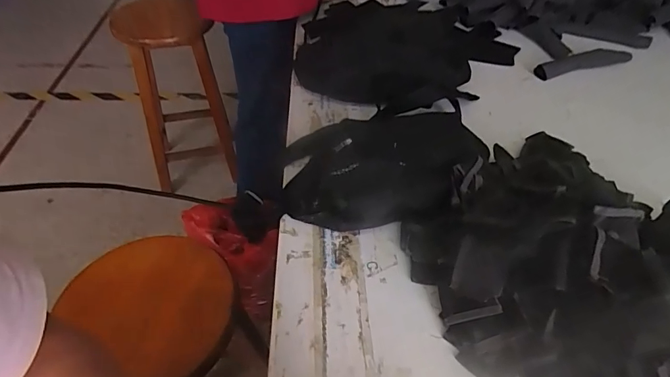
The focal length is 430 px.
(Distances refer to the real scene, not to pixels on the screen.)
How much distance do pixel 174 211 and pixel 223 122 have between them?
1.284 ft

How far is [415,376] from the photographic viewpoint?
1.275ft

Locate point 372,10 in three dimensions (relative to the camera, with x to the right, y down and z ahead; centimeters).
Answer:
(7.0, -33.6, 81.4)

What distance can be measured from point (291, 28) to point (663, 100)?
65.4cm

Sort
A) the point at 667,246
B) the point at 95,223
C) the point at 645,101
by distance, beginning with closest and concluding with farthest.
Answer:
the point at 667,246 → the point at 645,101 → the point at 95,223

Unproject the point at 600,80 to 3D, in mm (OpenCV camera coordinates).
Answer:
(452, -184, 731)

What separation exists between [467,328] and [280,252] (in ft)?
0.698

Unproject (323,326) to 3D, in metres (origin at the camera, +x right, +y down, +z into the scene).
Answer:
(-0.012, 0.136, 0.419)

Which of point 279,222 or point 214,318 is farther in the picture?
point 214,318

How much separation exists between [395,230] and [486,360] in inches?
6.59

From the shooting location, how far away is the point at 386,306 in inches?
17.12

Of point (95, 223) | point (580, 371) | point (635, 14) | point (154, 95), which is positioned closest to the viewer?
point (580, 371)

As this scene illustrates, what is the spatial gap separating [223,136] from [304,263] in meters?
1.376

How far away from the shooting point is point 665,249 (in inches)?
15.18

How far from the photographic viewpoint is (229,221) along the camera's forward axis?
1233mm

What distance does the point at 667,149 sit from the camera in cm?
64.6

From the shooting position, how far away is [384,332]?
41.5 cm

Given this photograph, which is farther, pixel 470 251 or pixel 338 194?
pixel 338 194

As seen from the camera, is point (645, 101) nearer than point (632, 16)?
Yes

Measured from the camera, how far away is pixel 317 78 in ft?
2.509

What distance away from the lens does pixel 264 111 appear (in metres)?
1.037

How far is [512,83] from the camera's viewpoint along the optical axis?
73.7 cm

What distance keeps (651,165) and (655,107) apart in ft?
0.403
